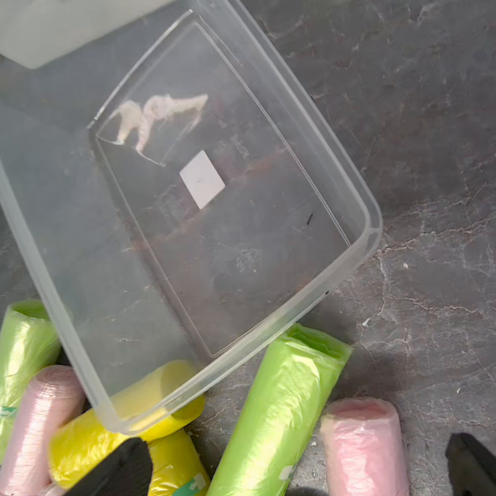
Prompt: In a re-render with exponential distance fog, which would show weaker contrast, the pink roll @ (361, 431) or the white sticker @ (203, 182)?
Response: The white sticker

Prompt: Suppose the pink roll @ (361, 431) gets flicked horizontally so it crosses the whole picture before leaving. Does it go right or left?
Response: Left

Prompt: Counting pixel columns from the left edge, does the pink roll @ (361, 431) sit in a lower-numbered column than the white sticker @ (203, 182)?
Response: No

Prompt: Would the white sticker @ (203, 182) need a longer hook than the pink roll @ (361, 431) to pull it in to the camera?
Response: Yes

